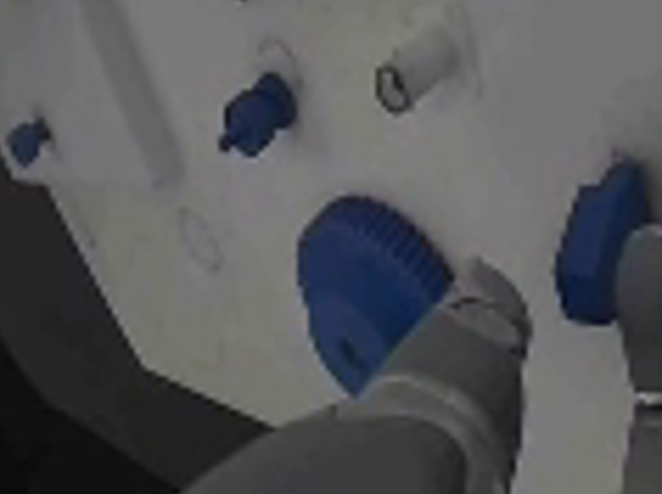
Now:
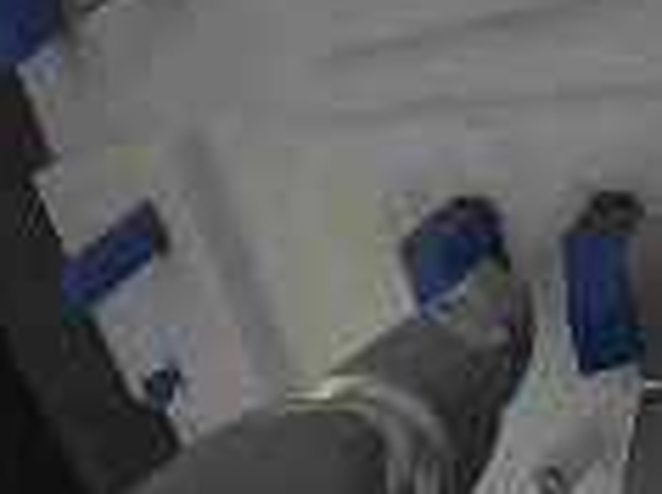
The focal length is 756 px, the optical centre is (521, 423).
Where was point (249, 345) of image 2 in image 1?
[101, 47]
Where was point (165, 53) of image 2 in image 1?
out of view
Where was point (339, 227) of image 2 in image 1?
out of view
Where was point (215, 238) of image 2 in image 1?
out of view
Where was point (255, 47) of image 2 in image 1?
out of view
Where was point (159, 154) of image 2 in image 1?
out of view
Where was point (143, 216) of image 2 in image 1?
out of view
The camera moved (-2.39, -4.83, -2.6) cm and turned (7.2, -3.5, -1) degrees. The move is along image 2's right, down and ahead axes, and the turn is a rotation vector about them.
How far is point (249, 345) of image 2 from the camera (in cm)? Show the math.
Match in image 1: (101, 47)
Lens distortion: too large to triangulate
Depth by eye ≈ 25.3 cm
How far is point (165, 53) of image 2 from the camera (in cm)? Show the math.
Match in image 1: out of view, so can't triangulate
Depth by eye ≈ 21.7 cm
